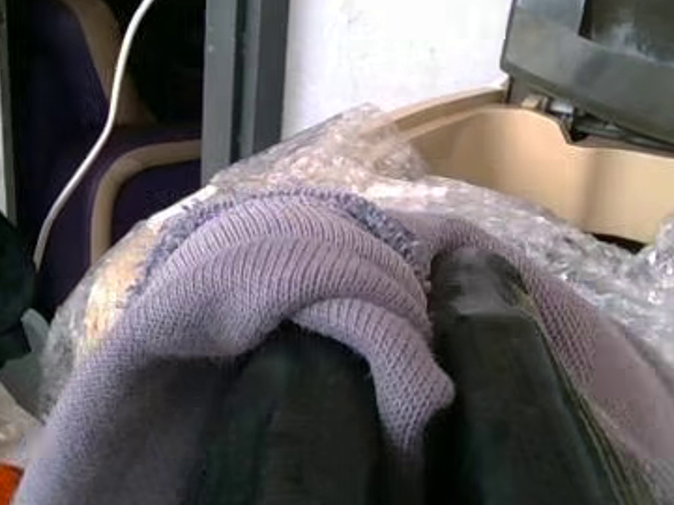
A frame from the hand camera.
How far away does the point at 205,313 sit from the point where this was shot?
7.1 cm

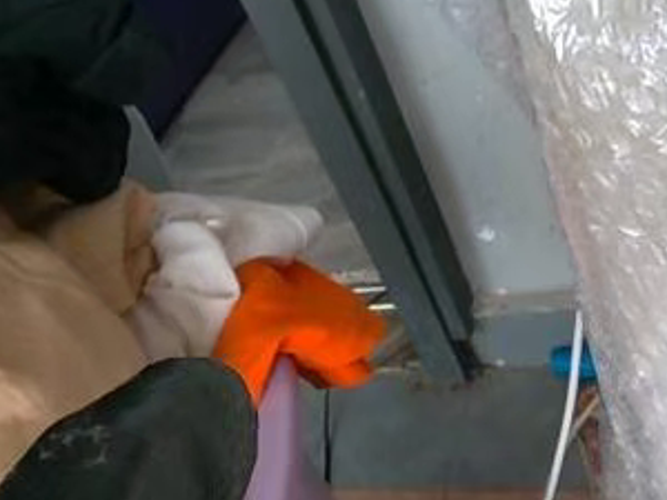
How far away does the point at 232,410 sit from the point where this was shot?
10.1 cm

